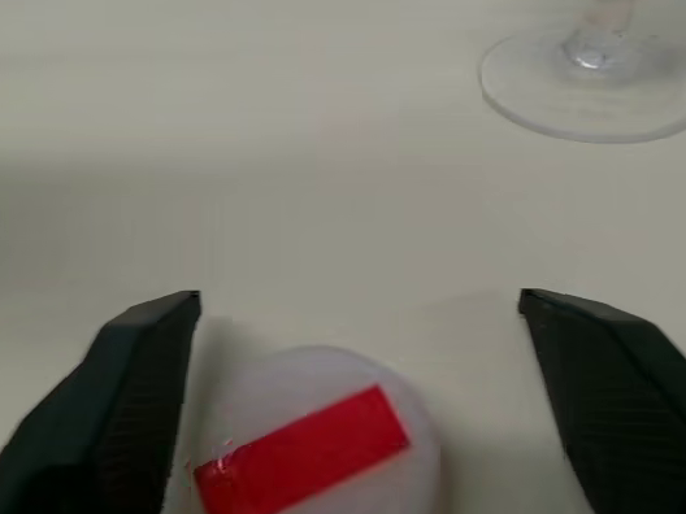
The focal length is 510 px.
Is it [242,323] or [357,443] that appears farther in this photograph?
[242,323]

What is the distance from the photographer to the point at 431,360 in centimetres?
10.8

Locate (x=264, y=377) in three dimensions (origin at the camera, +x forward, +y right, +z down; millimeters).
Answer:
(96, -15, 23)

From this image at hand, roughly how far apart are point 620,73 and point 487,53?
0.151 ft

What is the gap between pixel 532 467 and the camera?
0.092 meters

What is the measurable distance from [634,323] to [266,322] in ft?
0.239

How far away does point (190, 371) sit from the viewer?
10.9 cm

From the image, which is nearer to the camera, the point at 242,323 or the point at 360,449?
the point at 360,449

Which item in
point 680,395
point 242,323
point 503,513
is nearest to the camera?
point 680,395

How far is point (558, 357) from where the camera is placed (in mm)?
87

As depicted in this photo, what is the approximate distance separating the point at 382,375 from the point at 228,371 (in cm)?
3.4

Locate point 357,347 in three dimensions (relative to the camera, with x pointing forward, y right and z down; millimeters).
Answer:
(111, 3, 20)

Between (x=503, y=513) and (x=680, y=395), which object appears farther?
(x=503, y=513)

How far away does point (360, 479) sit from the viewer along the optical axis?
8.2 centimetres

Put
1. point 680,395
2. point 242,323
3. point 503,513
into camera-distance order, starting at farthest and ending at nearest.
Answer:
point 242,323 → point 503,513 → point 680,395

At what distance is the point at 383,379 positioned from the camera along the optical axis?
0.312 feet

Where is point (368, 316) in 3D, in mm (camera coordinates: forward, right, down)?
(118, 6, 14)

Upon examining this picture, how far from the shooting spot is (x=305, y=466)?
83 mm

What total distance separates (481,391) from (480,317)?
0.019 metres

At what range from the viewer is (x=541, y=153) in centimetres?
16.3

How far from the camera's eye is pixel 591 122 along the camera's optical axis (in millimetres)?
167
